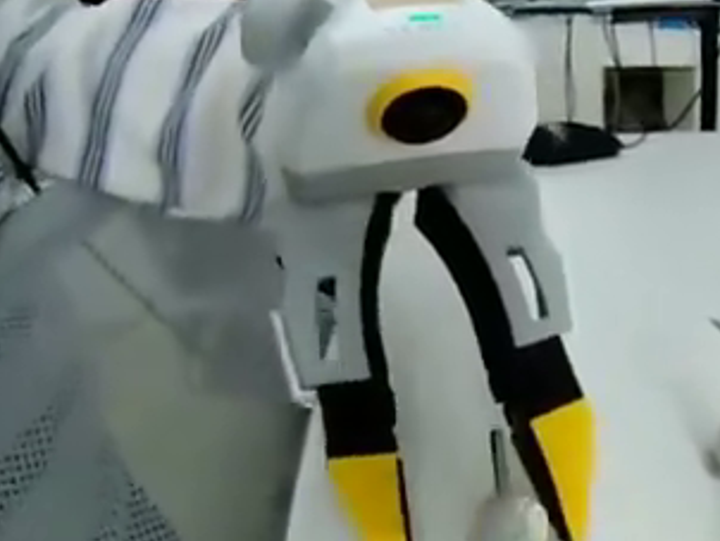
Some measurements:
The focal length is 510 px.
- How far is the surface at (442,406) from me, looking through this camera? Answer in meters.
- 0.227m
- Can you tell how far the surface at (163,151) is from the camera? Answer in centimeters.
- 22.2cm
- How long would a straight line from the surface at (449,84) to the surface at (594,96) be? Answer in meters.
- 1.925m
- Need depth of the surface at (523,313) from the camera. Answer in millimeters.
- 150mm
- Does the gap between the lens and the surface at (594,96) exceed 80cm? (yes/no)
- yes
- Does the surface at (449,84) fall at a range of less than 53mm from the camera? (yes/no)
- no
